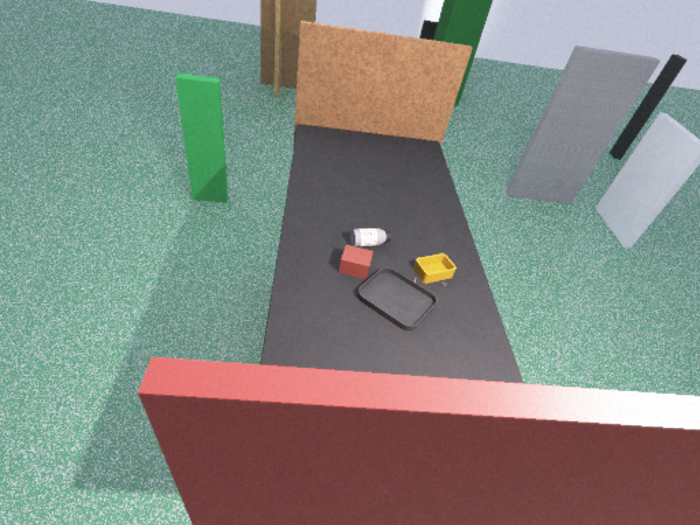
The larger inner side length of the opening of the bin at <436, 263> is 8 cm.
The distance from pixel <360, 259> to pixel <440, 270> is 21 cm.
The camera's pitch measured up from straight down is 48 deg.
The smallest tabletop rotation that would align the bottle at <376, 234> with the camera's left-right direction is 15 deg.
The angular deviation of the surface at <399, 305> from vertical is 90 deg.
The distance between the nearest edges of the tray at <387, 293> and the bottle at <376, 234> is 8 cm.
